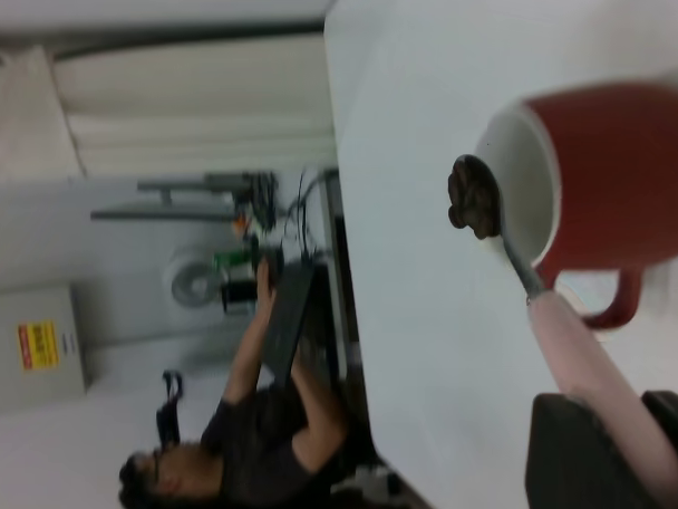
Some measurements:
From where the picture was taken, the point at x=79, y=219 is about 2.702 m away.
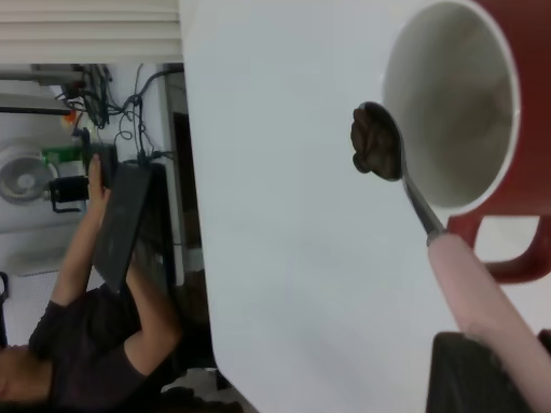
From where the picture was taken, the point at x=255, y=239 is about 0.657 m away.
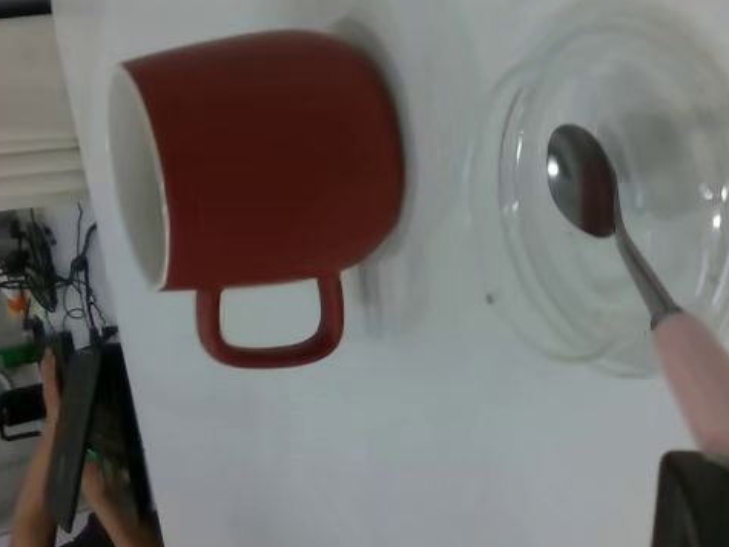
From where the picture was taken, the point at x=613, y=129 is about 0.235 m away.
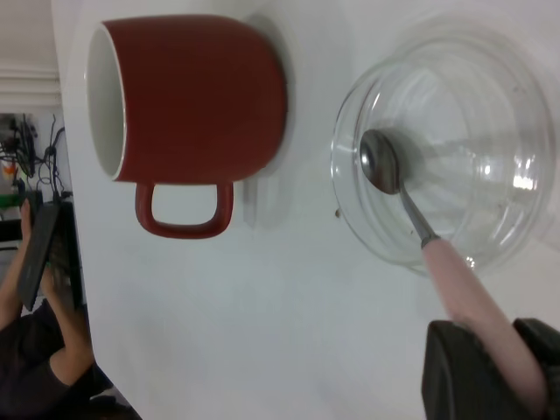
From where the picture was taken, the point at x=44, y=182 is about 1.478 m away.
